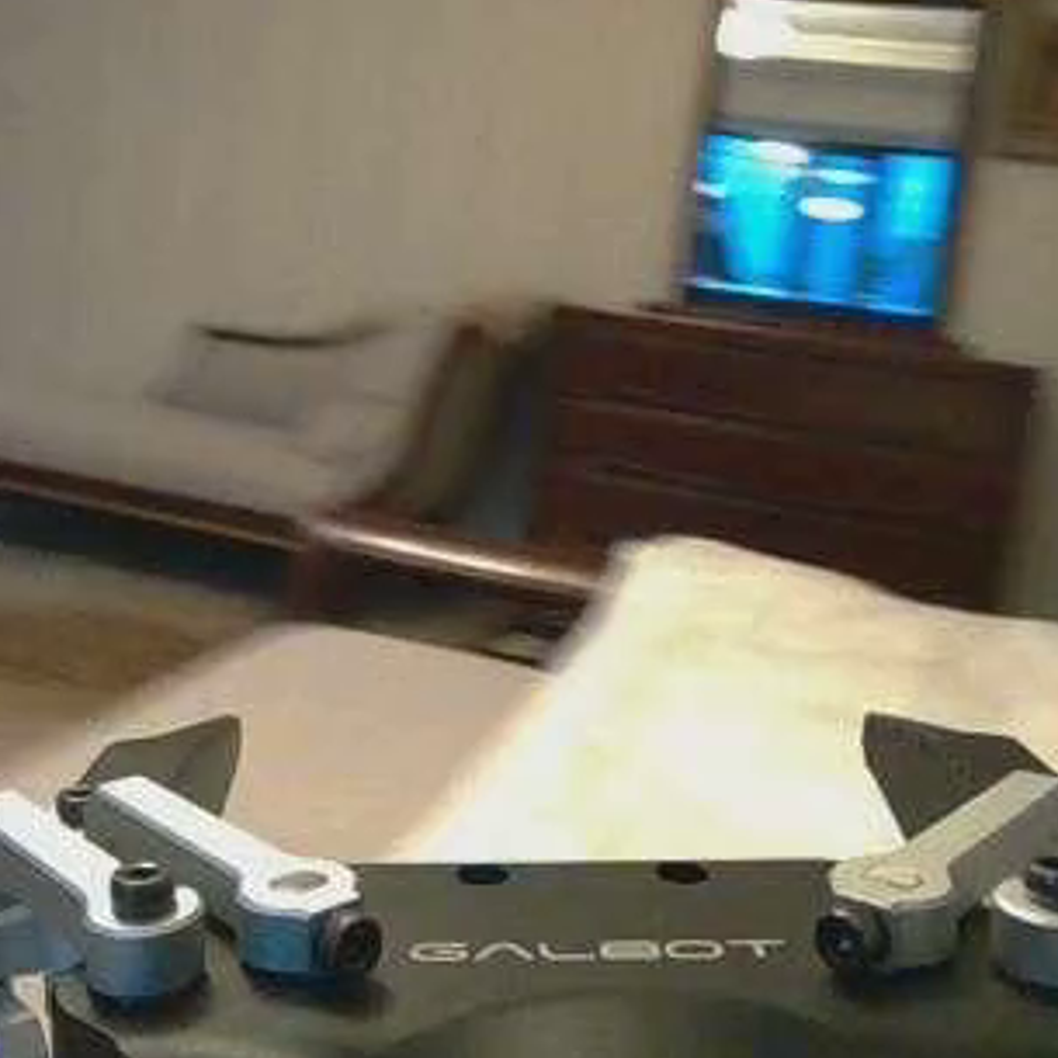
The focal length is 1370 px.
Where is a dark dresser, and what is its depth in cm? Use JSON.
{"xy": [865, 456], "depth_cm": 310.6}
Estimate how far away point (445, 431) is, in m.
3.244
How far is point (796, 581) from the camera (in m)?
1.647
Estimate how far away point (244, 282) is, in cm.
403.9
